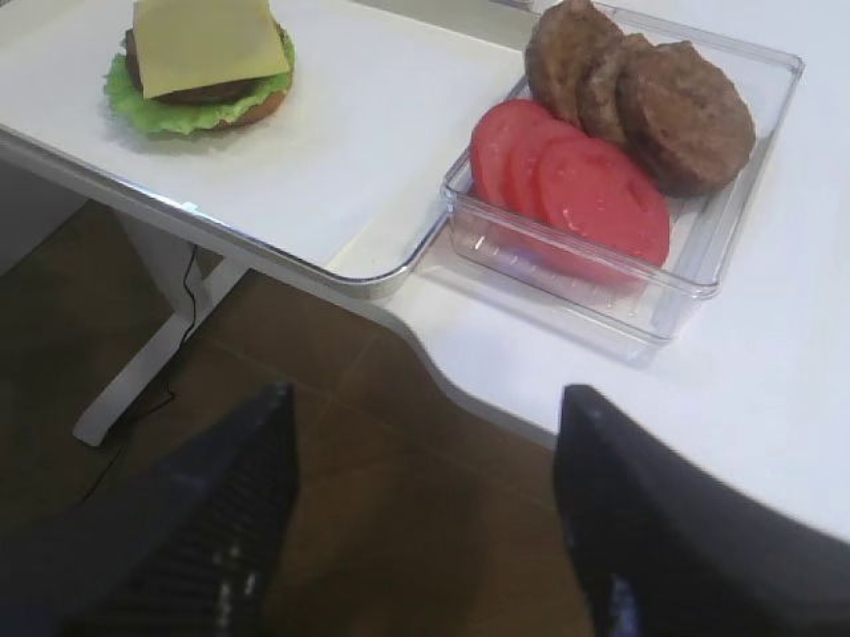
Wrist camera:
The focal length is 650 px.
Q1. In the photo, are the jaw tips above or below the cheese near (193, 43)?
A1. Below

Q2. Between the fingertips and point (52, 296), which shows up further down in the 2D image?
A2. The fingertips

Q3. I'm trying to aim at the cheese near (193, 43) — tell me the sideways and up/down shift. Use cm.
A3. 13.7 to the left, 6.6 up

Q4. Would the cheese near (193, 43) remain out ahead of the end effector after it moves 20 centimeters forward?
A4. Yep

